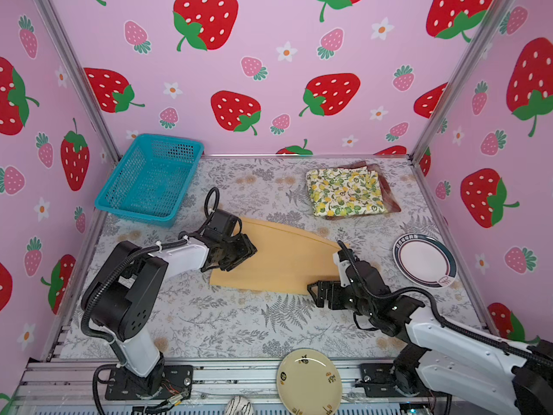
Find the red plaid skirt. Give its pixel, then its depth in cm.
(391, 204), 107.6 cm
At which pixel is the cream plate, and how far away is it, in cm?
(309, 383), 75.0 cm
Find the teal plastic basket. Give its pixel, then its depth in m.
(150, 184), 1.158 m
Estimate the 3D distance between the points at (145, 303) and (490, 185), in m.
0.944
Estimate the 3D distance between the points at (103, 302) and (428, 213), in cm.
103.1
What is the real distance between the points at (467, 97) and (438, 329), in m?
0.776
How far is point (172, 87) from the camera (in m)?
1.051
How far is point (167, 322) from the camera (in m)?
0.847
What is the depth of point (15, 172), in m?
0.743
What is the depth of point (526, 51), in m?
0.772
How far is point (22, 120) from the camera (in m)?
0.776
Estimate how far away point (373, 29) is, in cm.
90.7
